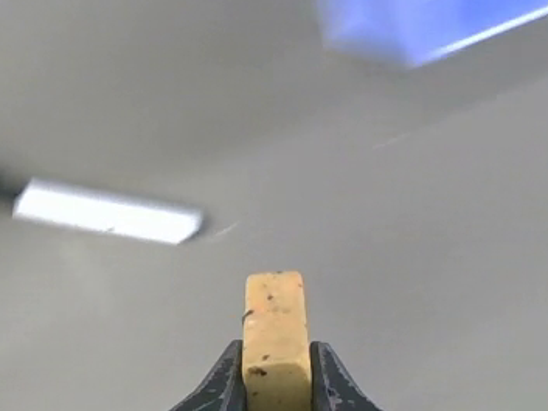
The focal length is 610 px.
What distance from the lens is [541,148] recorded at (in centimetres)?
30.3

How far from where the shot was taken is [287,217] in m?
0.279

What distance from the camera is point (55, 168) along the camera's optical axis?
0.813ft

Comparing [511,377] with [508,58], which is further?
[511,377]

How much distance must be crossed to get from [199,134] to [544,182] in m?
0.177

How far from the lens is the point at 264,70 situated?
10.16 inches

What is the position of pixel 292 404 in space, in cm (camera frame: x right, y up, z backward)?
(0.4, -4.0, -12.0)

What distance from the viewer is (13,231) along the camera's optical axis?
0.250m

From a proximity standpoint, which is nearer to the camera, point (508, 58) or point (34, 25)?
point (34, 25)

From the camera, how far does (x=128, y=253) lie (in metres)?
0.264

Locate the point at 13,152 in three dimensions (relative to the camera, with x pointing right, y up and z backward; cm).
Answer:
(-10.1, 2.0, -24.2)

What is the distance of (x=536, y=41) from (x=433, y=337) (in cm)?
15.5

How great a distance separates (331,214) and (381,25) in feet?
0.326

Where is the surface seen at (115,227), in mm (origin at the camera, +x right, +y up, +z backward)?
(-65, -9, -252)

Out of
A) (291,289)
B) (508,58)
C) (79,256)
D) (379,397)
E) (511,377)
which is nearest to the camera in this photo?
(291,289)

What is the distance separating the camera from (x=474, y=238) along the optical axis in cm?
30.8

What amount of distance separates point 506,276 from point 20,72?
0.822ft

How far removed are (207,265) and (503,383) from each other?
0.635 feet

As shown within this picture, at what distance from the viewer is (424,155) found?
0.943 ft

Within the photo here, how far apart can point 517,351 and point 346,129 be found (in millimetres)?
171

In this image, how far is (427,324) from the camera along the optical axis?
1.035 ft

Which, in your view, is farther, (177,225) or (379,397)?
(379,397)

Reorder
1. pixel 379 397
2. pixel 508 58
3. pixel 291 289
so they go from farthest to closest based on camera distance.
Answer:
pixel 379 397 > pixel 508 58 > pixel 291 289
